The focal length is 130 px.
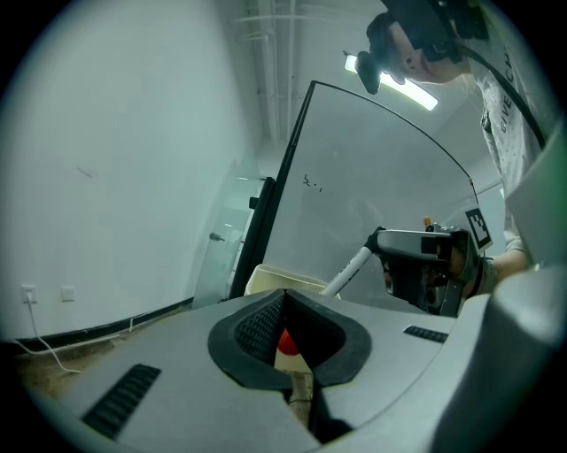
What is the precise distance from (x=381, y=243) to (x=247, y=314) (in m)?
0.164

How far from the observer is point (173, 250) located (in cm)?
128.5

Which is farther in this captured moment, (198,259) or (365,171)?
(198,259)

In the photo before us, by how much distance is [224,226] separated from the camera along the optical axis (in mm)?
2101

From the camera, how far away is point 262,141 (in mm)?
2978

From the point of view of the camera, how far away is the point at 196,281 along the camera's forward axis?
1684 millimetres

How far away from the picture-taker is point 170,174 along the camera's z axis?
1092 millimetres

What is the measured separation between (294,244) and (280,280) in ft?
0.278

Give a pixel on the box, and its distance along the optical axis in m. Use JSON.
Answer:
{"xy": [266, 280], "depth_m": 0.179}

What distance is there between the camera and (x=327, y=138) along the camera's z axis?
32.1 centimetres

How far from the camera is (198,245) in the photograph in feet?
5.544

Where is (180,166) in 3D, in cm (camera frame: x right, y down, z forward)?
(-113.9, -64.5, 117.8)

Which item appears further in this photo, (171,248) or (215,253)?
(215,253)

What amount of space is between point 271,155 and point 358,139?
9.872ft

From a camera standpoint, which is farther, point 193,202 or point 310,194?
point 193,202

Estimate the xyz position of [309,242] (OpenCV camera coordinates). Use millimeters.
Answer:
(48, 33, 252)

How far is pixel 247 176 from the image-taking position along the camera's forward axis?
255.0 centimetres

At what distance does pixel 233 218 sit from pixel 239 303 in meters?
2.402
